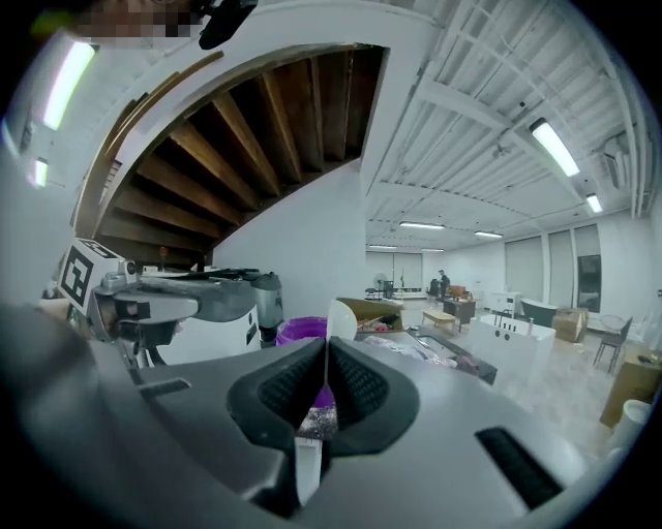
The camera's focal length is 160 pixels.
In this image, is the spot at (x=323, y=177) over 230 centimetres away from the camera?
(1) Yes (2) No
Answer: (2)
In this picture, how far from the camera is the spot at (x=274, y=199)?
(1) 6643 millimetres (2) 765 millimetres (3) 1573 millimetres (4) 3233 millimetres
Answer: (3)
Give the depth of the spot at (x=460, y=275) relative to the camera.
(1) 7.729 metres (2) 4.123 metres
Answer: (2)
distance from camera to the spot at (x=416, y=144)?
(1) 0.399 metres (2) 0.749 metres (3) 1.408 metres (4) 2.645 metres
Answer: (3)
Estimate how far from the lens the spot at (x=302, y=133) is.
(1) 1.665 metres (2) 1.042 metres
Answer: (2)
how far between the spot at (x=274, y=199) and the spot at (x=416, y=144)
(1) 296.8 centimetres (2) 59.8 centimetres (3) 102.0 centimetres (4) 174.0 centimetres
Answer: (4)
